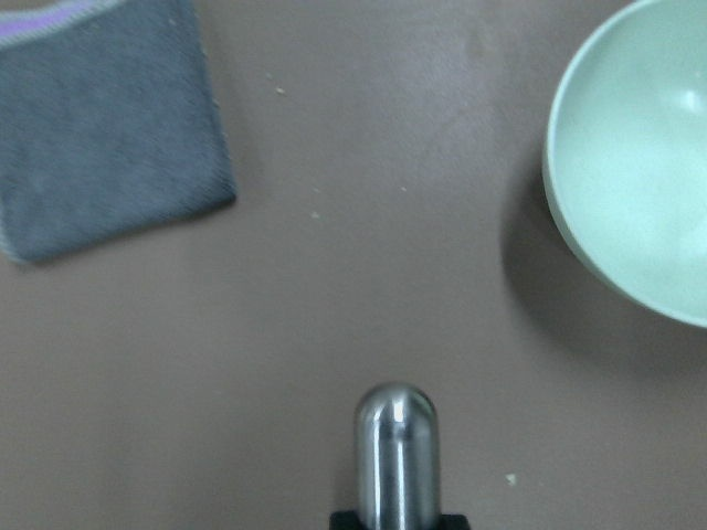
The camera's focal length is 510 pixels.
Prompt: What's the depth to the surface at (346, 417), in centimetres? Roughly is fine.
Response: 25 cm

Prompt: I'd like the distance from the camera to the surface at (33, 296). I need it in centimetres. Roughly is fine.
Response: 27 cm

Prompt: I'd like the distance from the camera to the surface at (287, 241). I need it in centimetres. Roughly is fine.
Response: 26 cm

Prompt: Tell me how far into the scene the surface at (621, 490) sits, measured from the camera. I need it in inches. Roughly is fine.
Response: 9 in

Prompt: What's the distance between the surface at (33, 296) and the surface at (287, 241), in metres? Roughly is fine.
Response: 0.14 m

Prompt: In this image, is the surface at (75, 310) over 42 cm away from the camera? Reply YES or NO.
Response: NO

